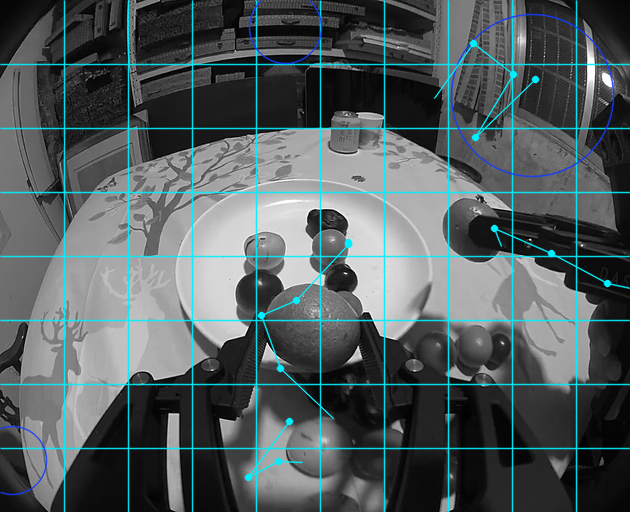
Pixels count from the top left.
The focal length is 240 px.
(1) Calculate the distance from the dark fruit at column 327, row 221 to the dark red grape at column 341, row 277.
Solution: About 0.085 m apart.
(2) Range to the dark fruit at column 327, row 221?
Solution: 0.268 m or so.
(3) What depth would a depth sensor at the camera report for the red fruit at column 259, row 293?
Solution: It's about 0.186 m away.
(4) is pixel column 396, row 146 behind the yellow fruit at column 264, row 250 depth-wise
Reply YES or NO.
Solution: YES.
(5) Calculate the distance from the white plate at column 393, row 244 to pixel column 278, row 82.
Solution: Just about 1.241 m.
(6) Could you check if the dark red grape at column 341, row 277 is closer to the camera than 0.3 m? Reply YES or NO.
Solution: YES.
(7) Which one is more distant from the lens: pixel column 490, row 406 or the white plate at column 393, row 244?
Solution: I'd go with the white plate at column 393, row 244.
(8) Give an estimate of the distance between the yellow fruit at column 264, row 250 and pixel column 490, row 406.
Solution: Estimated: 0.205 m.
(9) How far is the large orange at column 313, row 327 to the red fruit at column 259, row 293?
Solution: Roughly 0.097 m.
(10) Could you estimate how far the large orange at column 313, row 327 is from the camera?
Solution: Approximately 0.097 m.
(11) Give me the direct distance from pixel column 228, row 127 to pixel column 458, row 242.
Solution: Looks like 1.308 m.
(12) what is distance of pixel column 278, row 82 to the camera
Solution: I'd estimate 1.040 m.
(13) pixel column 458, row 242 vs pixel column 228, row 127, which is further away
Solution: pixel column 228, row 127
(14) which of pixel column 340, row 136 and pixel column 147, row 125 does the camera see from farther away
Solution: That would be pixel column 147, row 125.
